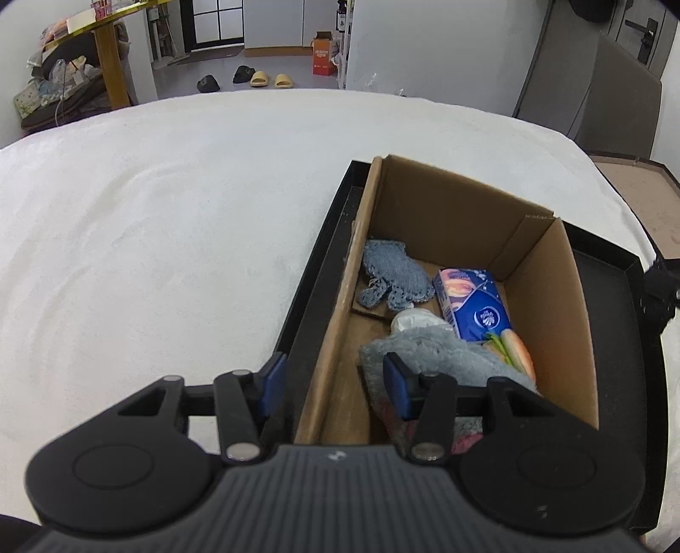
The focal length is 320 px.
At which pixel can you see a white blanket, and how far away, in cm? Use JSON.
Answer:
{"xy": [170, 234], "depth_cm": 28.6}

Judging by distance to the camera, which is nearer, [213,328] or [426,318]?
[426,318]

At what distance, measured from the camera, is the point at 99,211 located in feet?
1.000

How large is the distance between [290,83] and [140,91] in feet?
2.740

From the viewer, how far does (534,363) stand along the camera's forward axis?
0.185m

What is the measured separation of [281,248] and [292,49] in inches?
96.89

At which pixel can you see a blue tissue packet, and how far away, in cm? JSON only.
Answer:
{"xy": [472, 302], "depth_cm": 21.7}

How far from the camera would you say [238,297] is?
0.819ft

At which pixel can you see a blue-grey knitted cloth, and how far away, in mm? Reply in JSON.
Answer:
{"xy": [393, 277], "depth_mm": 228}

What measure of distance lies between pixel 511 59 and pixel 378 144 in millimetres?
1386

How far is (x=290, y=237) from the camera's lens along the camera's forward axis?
291mm

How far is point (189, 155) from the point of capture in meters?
0.371

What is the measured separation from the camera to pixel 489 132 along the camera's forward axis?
473 mm

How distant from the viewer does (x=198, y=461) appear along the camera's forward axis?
5.3 centimetres

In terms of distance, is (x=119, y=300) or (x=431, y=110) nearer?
(x=119, y=300)

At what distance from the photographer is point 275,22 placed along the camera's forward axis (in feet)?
5.810

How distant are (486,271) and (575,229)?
0.167m

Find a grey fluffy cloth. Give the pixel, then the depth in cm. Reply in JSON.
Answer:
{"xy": [425, 345], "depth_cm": 15.4}

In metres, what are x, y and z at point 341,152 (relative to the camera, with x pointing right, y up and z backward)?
(0.008, 0.168, -0.385)

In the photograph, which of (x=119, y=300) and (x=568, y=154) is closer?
(x=119, y=300)

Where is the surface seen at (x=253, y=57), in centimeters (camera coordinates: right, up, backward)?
(-65.1, 177.3, -197.0)

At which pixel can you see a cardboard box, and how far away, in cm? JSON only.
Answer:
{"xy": [446, 204], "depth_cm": 21.6}
